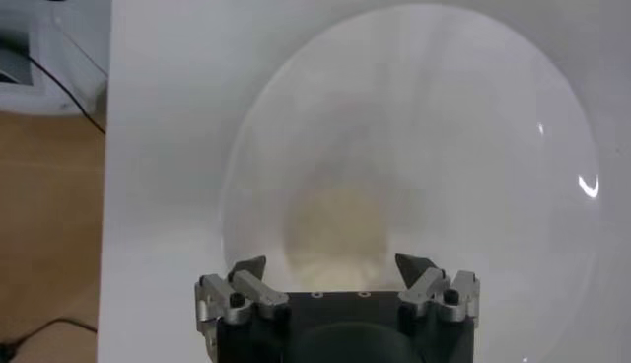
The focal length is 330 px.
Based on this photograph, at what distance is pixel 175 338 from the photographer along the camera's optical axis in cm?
24.5

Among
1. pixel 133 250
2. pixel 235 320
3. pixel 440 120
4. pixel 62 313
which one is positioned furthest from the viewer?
pixel 62 313

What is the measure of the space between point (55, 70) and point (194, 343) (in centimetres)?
73.6

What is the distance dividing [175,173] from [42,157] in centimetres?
94.4

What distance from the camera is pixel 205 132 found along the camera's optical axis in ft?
0.771

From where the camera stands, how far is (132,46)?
22.1 centimetres

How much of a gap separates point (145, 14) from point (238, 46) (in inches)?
2.53

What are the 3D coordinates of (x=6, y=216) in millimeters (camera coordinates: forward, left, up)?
(898, 869, -81)

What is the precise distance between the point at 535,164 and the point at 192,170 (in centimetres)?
28.1

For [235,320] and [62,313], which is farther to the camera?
[62,313]

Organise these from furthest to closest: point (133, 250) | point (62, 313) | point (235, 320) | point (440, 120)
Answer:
1. point (62, 313)
2. point (440, 120)
3. point (133, 250)
4. point (235, 320)

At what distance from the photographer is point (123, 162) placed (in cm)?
22.6

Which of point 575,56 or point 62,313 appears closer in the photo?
point 575,56

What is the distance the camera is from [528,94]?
25.8cm

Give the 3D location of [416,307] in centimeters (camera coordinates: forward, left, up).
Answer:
(15.2, -4.6, -5.6)

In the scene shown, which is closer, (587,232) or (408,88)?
(408,88)

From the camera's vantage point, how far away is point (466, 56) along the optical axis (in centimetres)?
24.6

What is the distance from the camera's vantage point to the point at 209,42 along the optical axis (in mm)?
230

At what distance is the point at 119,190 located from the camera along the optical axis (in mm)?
228

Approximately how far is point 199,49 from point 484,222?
0.266 metres

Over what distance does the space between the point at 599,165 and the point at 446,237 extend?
0.170 metres

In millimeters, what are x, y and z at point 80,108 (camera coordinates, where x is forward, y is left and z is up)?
(738, 546, 180)

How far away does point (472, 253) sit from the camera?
0.281 metres
